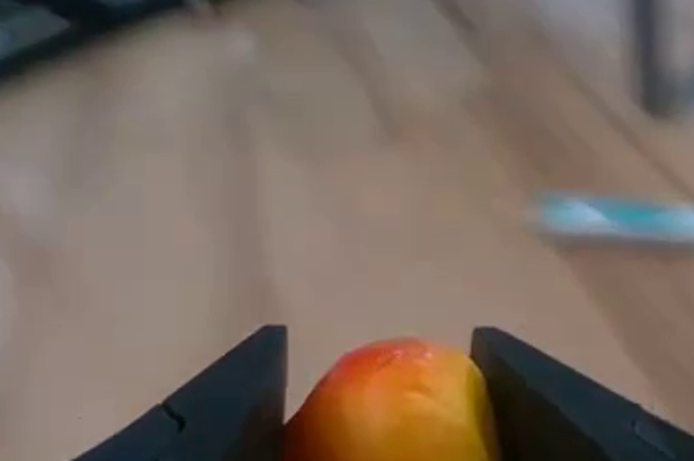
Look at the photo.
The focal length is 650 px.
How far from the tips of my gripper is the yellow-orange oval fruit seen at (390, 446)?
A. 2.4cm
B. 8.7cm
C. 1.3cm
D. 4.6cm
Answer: A. 2.4cm
